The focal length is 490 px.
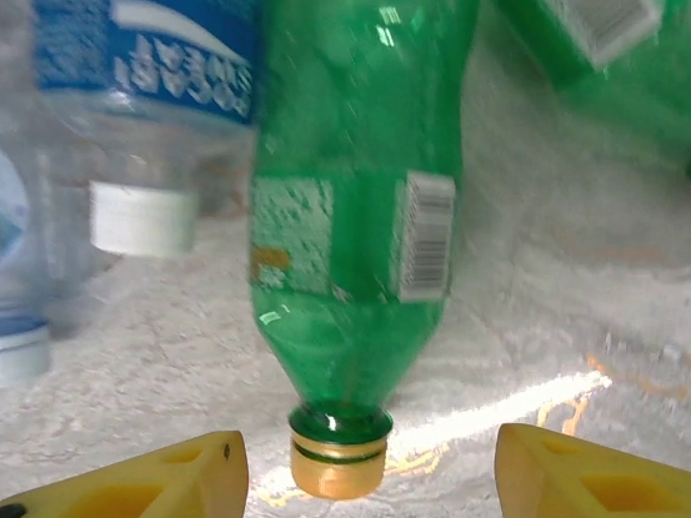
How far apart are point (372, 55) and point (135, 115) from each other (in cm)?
6.4

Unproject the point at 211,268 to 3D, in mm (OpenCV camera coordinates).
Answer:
(-51, 4, 189)

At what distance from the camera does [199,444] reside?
84mm

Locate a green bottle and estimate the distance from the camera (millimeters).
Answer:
[354, 192], 115 millimeters

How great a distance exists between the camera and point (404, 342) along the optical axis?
126mm

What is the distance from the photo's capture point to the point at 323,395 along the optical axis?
13.6 centimetres

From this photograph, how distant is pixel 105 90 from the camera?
125 mm

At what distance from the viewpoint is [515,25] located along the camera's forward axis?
136mm

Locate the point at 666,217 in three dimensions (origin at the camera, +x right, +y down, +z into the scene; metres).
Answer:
(0.106, -0.014, 0.156)

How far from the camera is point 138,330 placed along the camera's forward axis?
0.198 meters

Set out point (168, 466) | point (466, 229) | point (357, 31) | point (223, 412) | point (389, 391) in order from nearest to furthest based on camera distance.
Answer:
point (168, 466) → point (357, 31) → point (389, 391) → point (466, 229) → point (223, 412)

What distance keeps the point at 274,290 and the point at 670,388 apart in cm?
13.9

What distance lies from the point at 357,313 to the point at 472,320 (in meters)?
0.068

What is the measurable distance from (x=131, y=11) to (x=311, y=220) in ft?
0.223

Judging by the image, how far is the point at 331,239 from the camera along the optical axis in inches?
4.56

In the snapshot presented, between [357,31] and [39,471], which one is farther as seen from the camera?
[39,471]

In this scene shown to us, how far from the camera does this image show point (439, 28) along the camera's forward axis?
11.9 cm

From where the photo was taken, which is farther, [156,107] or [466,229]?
[466,229]
